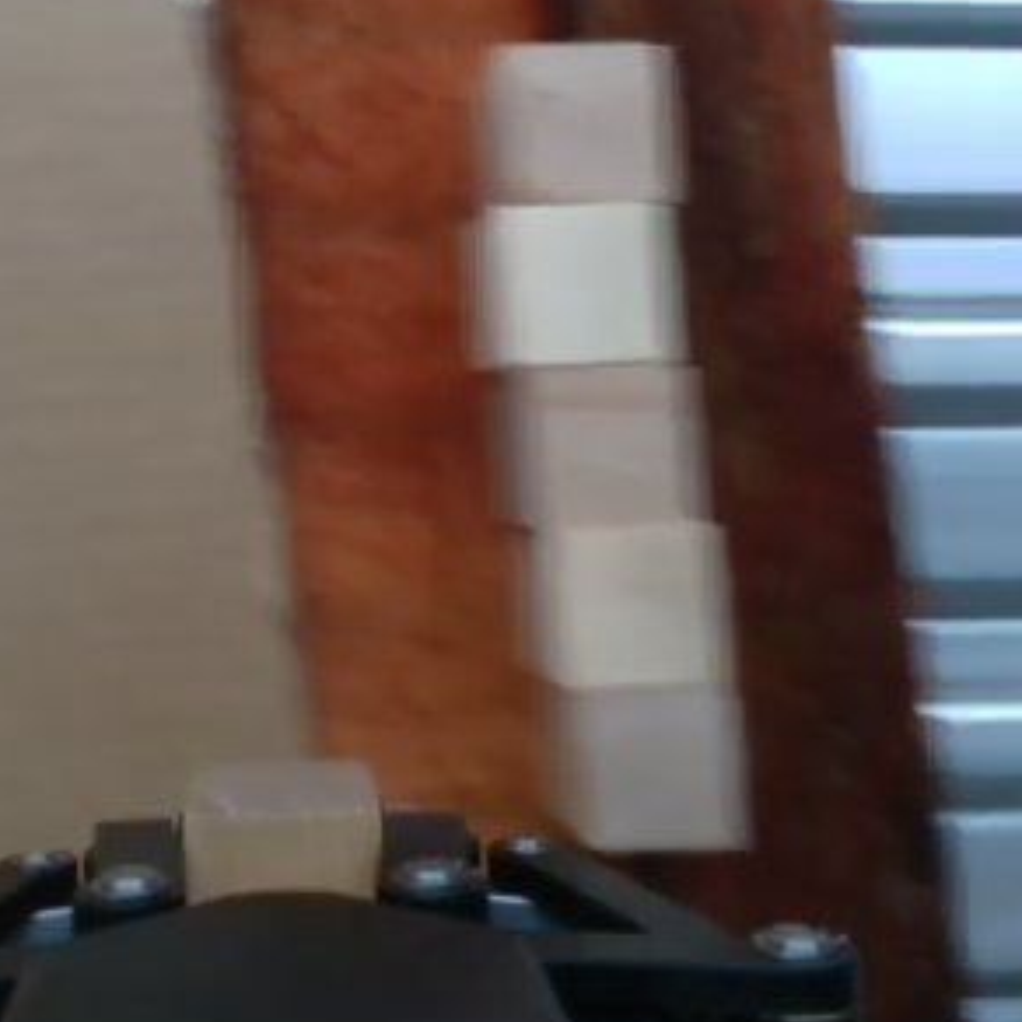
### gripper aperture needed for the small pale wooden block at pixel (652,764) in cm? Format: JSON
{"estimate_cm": 3.5}

